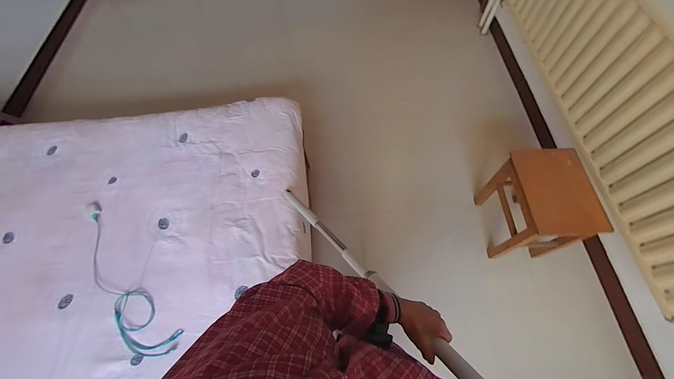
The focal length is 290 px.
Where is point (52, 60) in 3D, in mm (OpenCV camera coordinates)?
(-1686, -766, 1699)

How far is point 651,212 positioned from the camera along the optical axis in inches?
41.05

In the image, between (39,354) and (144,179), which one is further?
(144,179)

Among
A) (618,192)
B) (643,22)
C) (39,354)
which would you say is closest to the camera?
(39,354)

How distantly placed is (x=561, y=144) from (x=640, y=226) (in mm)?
525

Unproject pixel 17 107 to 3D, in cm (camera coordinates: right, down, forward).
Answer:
(-174.6, -44.5, 156.4)

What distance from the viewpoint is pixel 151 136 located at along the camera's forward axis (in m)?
1.116

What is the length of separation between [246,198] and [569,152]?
4.120 ft

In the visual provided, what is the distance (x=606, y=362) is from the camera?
128.4 cm

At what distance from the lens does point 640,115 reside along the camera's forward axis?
1060mm

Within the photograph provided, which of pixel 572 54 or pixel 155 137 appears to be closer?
pixel 155 137

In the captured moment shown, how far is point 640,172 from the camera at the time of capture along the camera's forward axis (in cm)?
107.4

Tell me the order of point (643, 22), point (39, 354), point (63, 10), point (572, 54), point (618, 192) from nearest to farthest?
1. point (39, 354)
2. point (643, 22)
3. point (618, 192)
4. point (572, 54)
5. point (63, 10)

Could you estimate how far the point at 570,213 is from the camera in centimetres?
112.7

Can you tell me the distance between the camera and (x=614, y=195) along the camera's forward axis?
45.99 inches

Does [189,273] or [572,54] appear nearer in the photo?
[189,273]

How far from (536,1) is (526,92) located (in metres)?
0.472

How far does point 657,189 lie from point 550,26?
0.936 meters

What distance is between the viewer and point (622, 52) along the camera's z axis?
3.617ft

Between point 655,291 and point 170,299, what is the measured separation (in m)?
1.666

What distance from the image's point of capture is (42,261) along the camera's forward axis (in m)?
0.872

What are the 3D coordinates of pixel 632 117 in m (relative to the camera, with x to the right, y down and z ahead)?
(1.122, -0.275, 1.088)

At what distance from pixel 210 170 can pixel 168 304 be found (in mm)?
459
